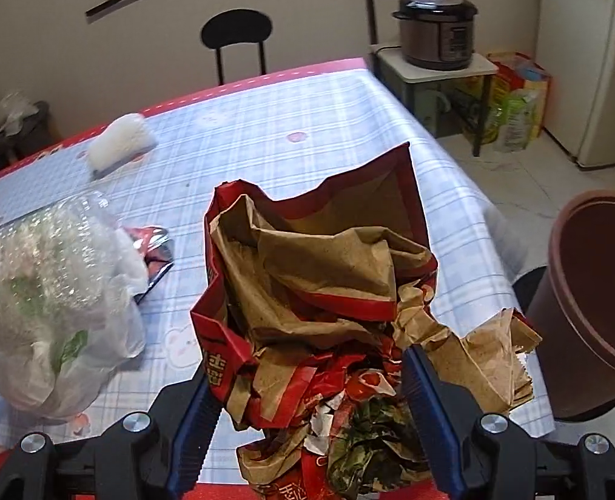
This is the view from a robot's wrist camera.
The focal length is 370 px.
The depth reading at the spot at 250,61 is 135.3 centimeters.
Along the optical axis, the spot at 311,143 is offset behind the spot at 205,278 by 10.4 centimeters.
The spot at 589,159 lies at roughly 124.2 centimeters from the camera.
